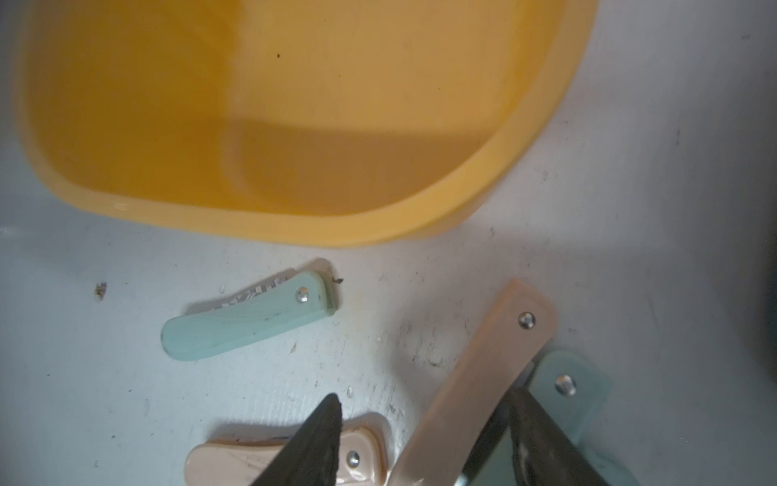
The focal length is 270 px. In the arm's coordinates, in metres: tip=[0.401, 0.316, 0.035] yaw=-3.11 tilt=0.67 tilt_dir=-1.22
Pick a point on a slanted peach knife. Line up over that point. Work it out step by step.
Slanted peach knife: pixel (474, 379)
Going straight down, the gripper lands at: (418, 392)
Error right in the picture ≈ 0.021 m
Error up in the picture ≈ 0.007 m
Picture right, in the arm's axes = (cos(yaw), sin(yaw)) = (cos(-3.11), sin(-3.11)) = (-1.000, -0.032)
Picture up, in the arm's axes = (-sin(yaw), cos(yaw)) = (0.032, -1.000)
Move = error right * picture right + error up * picture up = 0.021 * (-1.000, -0.032) + 0.007 * (0.032, -1.000) = (-0.021, -0.008) m
Target = tip + move = (0.401, 0.316) + (-0.021, -0.008) = (0.380, 0.308) m
Length of the move = sqrt((-0.021)^2 + (-0.008)^2) = 0.022 m
Lined up to begin with (within 0.02 m)? 0.022 >= 0.02, so no
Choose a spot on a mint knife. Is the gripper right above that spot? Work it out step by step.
Mint knife: pixel (567, 387)
Going straight down, the gripper lands at: (418, 392)
Error right in the picture ≈ 0.053 m
Error up in the picture ≈ 0.006 m
Picture right, in the arm's axes = (cos(yaw), sin(yaw)) = (cos(-3.11), sin(-3.11)) = (-1.000, -0.032)
Picture up, in the arm's axes = (-sin(yaw), cos(yaw)) = (0.032, -1.000)
Move = error right * picture right + error up * picture up = 0.053 * (-1.000, -0.032) + 0.006 * (0.032, -1.000) = (-0.053, -0.008) m
Target = tip + move = (0.401, 0.316) + (-0.053, -0.008) = (0.348, 0.308) m
Length of the move = sqrt((-0.053)^2 + (-0.008)^2) = 0.054 m
Lined up (within 0.02 m)? 0.054 >= 0.02, so no
